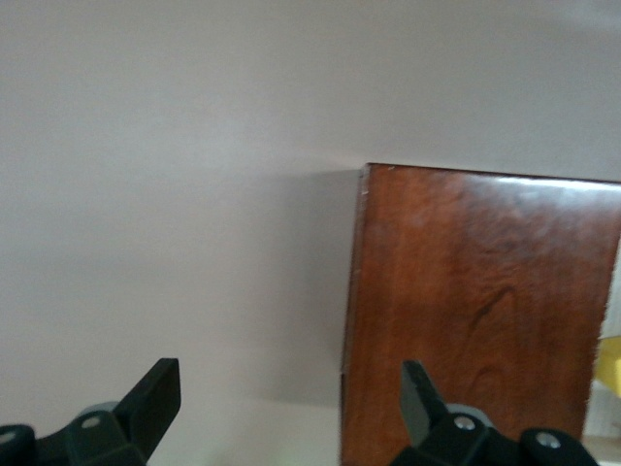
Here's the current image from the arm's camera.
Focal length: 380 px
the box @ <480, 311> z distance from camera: 39cm.
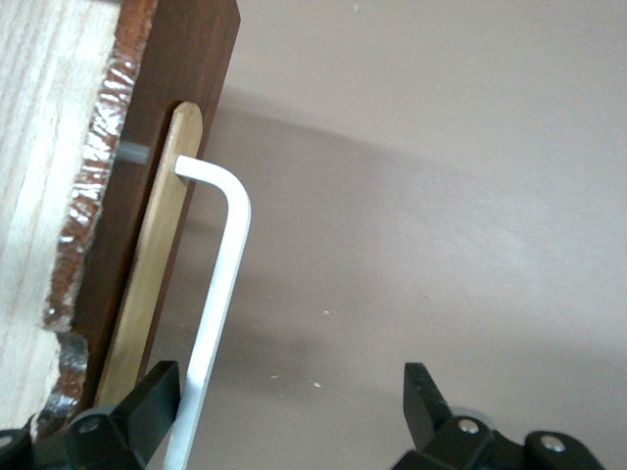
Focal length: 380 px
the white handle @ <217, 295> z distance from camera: 14cm.
